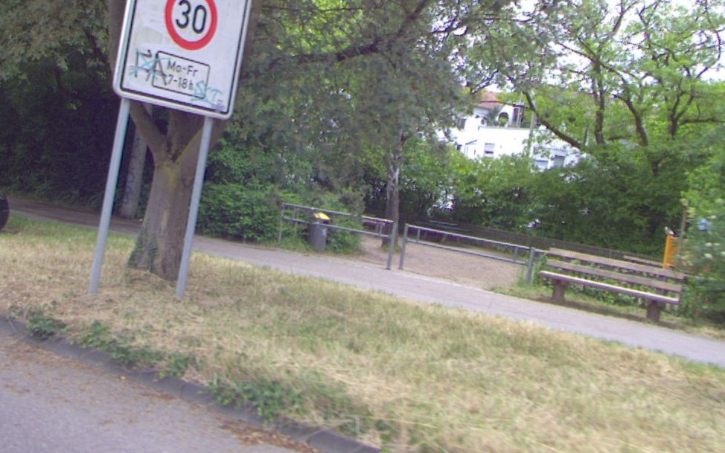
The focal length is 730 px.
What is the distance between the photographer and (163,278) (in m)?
7.54

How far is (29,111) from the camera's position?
19.7 metres

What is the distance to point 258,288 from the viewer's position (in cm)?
908

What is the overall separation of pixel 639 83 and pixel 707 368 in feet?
73.8

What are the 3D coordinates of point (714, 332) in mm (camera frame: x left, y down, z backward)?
(-5567, 1593, -12515)

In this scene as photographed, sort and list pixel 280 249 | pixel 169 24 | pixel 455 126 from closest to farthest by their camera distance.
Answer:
pixel 169 24 → pixel 455 126 → pixel 280 249

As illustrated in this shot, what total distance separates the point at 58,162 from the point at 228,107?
1455cm

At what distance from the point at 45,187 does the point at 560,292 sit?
13653 mm

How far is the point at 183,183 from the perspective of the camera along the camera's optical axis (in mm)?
7549

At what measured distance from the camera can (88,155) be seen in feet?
62.6

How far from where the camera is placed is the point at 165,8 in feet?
19.9

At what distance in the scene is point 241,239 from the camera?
16.2 m

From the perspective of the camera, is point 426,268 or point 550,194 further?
point 550,194

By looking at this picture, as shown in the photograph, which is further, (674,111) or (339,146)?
(674,111)

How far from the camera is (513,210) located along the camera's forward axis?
35860 mm

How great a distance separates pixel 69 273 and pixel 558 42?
237 inches

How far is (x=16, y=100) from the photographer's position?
21967 mm

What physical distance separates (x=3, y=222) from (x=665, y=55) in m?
26.3

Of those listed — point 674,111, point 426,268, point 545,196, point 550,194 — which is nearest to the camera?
point 426,268

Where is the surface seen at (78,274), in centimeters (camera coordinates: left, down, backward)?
(305, 50, -768)

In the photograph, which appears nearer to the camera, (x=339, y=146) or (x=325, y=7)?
(x=325, y=7)

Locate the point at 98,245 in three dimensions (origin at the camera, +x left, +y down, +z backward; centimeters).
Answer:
(401, 29, -1088)

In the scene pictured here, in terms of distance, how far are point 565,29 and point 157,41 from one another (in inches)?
183
